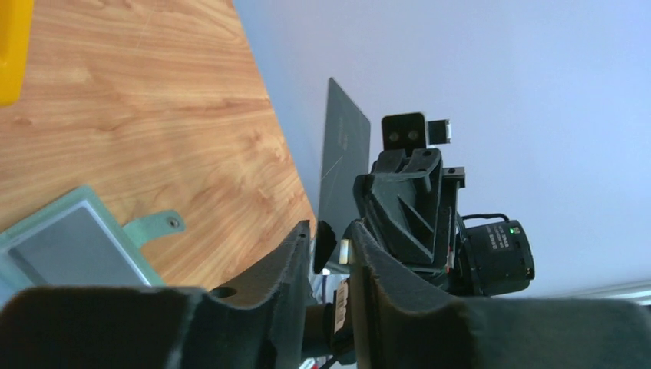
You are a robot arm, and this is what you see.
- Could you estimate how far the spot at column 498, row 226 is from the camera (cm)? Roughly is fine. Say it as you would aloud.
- thirty centimetres
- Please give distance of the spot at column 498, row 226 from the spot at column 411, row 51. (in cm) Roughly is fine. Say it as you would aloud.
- thirty-seven centimetres
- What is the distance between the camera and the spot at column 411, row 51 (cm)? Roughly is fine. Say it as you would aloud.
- fifty-six centimetres
